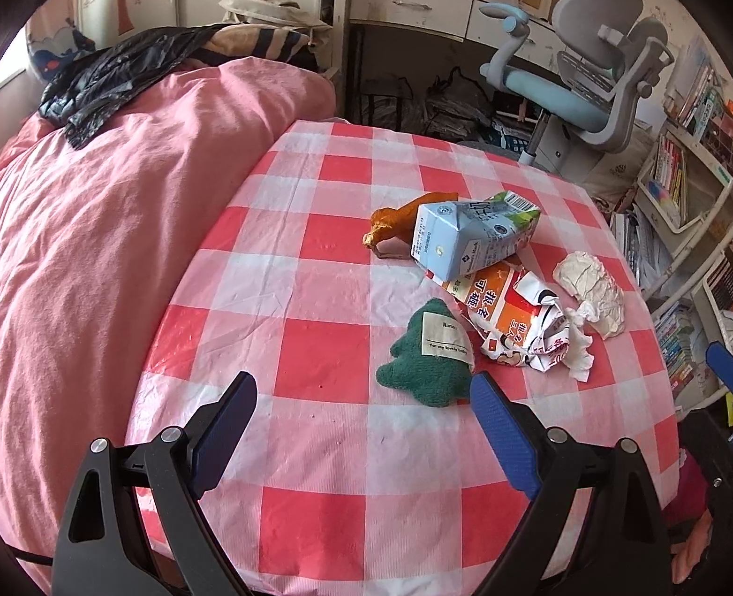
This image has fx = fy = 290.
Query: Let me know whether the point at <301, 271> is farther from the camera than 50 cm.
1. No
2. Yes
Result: 1
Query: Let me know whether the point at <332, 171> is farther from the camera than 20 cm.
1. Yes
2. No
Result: 1
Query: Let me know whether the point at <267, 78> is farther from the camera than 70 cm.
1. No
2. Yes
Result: 1
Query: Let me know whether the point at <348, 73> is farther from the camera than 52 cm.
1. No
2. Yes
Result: 2
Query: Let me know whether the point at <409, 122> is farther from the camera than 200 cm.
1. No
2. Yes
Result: 1
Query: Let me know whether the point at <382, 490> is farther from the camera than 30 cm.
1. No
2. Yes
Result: 1
